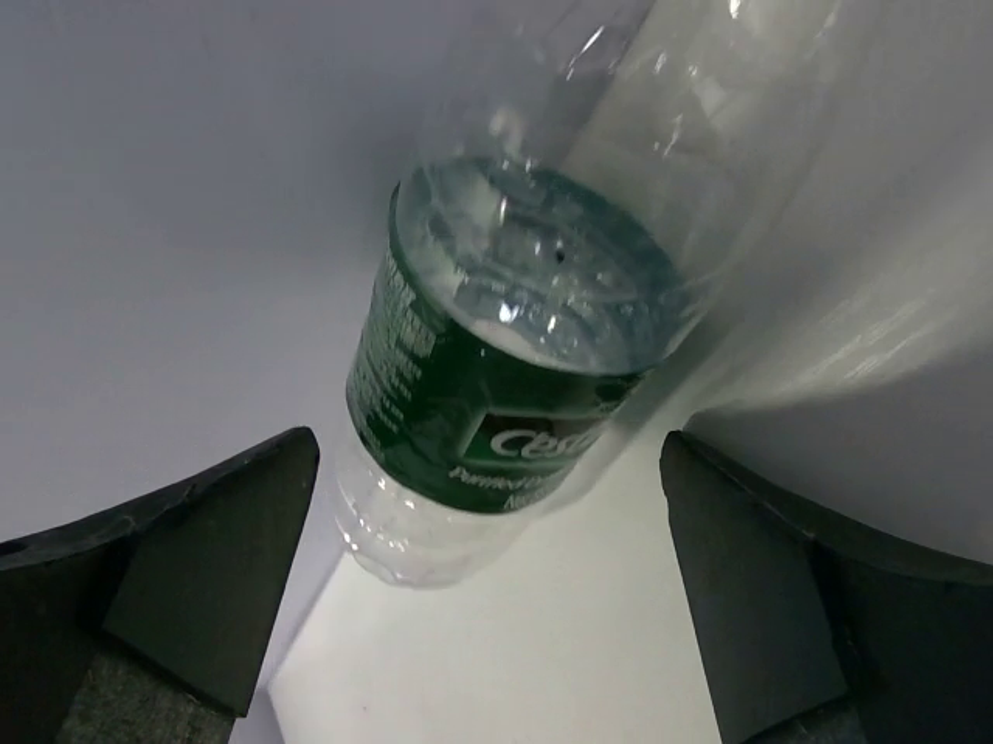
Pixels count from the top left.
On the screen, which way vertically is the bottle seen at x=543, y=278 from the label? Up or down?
Up.

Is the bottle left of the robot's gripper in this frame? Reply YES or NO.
NO.

